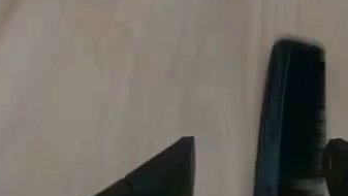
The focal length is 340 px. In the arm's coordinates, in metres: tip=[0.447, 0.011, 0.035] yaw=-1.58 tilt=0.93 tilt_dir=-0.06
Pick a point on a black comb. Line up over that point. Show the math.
Black comb: pixel (291, 132)
Where the gripper would land: (244, 181)
Error right in the image: about 0.021 m
Error up in the image: about 0.021 m
Image right, in the arm's axes = (cos(yaw), sin(yaw)) = (cos(-1.58), sin(-1.58)) = (-0.009, -1.000)
Image up, in the arm's axes = (-sin(yaw), cos(yaw)) = (1.000, -0.009)
Move = error right * image right + error up * image up = 0.021 * (-0.009, -1.000) + 0.021 * (1.000, -0.009) = (0.021, -0.021) m
Goal = tip + move = (0.447, 0.011) + (0.021, -0.021) = (0.468, -0.010) m
Length of the move = sqrt(0.021^2 + (-0.021)^2) = 0.030 m
Lined up before the move (within 0.02 m)? 0.030 >= 0.02, so no
